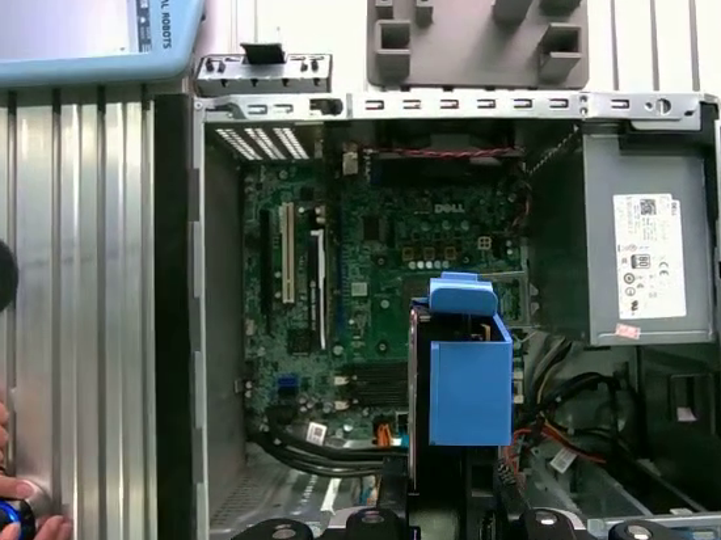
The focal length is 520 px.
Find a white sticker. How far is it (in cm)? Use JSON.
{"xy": [648, 220], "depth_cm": 32.4}
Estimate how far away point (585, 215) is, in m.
0.324
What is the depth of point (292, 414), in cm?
44.1
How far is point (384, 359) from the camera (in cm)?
45.2
